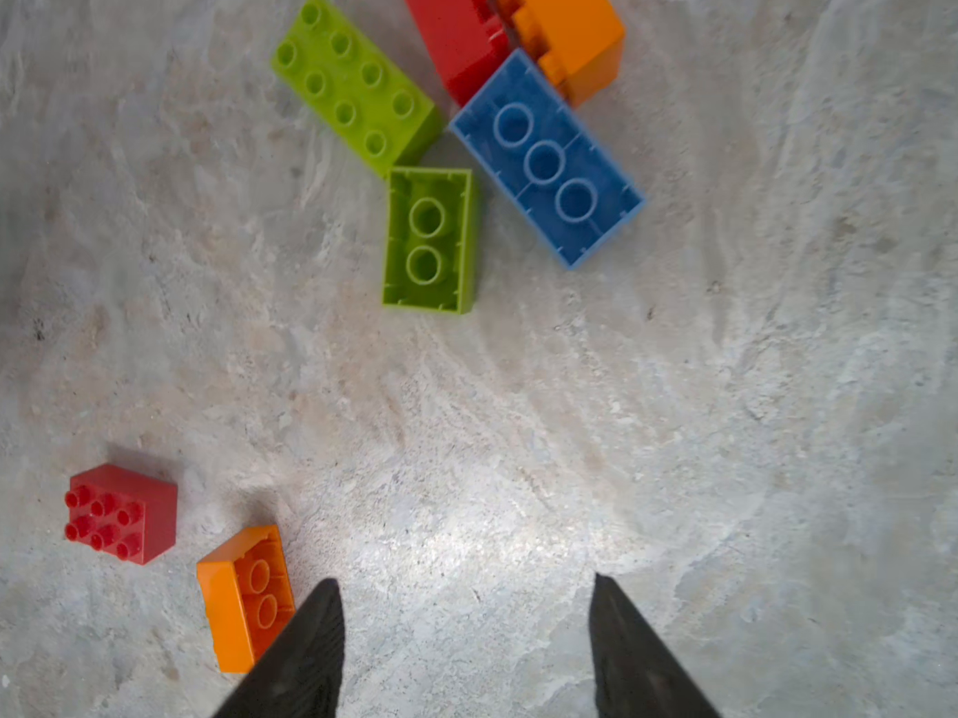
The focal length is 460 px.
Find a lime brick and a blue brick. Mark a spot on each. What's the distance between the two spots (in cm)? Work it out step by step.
Lime brick: at (330, 63), depth ≈ 17.5 cm
Blue brick: at (518, 127), depth ≈ 16.1 cm
Gap in the image plane ≈ 7.5 cm
Depth gap = 17.5 − 16.1 = 1.4 cm
Straight-line distance = √(gap in the image plane² + depth gap²) = √(7.5² + 1.4²) = 7.6 cm
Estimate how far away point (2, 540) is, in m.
0.283
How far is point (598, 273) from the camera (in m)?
0.177
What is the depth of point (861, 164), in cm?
15.2
